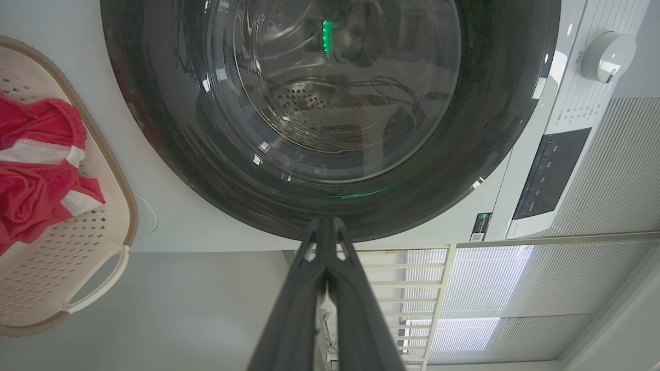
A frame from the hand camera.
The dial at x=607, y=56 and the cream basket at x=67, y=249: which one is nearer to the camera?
the dial
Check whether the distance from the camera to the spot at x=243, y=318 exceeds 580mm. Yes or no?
yes
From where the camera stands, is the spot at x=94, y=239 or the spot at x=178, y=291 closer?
the spot at x=94, y=239
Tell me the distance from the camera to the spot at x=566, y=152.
382mm
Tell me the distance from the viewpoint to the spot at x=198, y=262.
833mm
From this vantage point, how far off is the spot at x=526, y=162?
388mm
